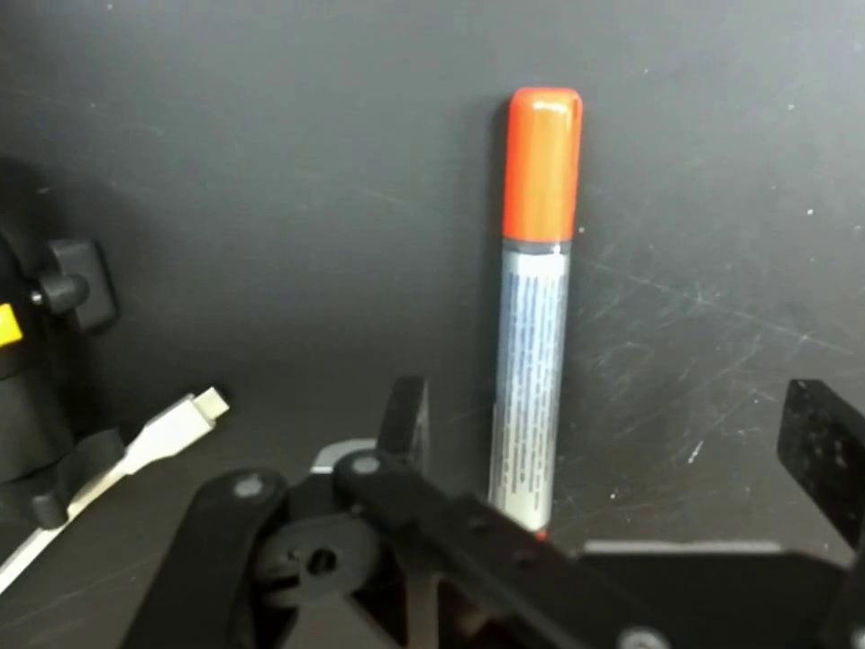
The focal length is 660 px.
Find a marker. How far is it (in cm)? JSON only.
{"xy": [543, 136], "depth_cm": 15.5}
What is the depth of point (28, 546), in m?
0.186
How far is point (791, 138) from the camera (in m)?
0.179
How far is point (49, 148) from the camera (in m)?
0.164
